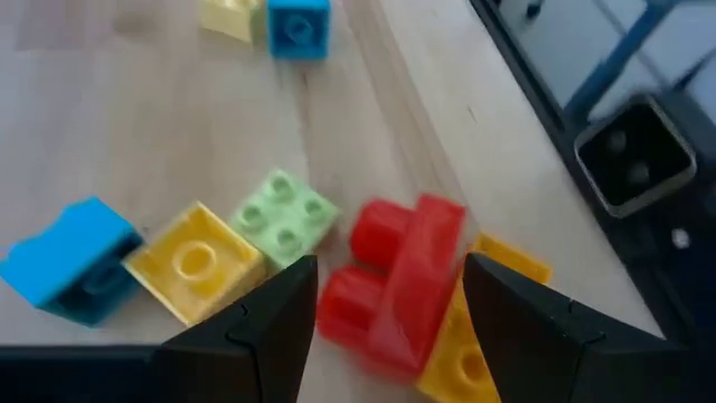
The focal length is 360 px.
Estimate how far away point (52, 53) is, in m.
0.18
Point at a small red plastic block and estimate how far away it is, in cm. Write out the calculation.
Location: (384, 217)
Edges: (366, 263), (391, 201)
Span in pixels = √((391 - 366)² + (263 - 201)²) = 67 px
True span ≈ 2.5 cm
Distance = focal length × true span / span in pixels = 360 × 2.5 / 67 = 13.4 cm
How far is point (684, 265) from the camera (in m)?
0.17
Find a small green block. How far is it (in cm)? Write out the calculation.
Location: (284, 218)
Edges: (256, 193), (316, 245)
Span in pixels = √((316 - 256)² + (245 - 193)²) = 79 px
True span ≈ 3.1 cm
Distance = focal length × true span / span in pixels = 360 × 3.1 / 79 = 14.1 cm
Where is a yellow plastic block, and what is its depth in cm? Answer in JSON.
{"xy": [197, 268], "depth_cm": 12.2}
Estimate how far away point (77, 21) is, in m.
0.19
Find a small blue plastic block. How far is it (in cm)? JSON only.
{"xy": [60, 268], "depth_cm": 10.4}
